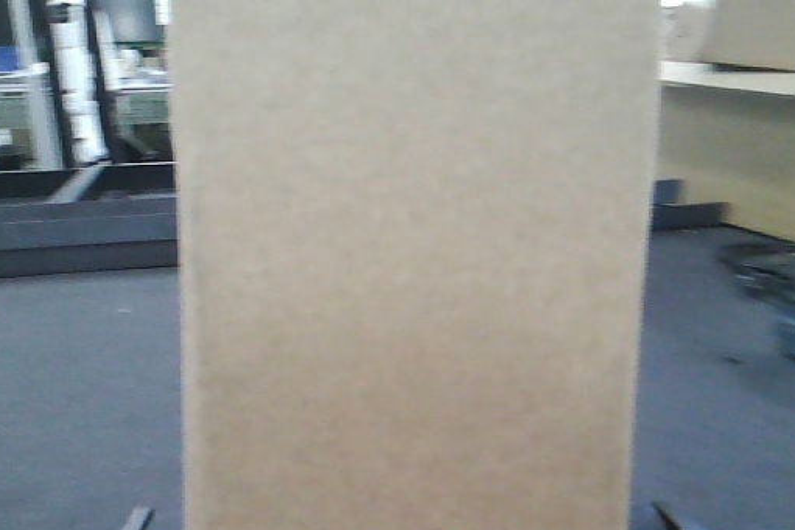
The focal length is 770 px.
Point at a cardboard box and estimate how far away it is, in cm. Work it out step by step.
Position in the image: (408, 359)
Endpoints: (182, 373), (635, 373)
Size in the image = 635 − 182 = 453 px
Physical size ≈ 5.1 cm
Depth = focal length × physical size / size in the image = 770 × 5.1 / 453 = 8.7 cm
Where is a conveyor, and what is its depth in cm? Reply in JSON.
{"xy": [33, 389], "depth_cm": 77.5}
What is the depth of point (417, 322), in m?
0.083
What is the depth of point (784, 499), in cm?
57.8
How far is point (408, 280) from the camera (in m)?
0.083
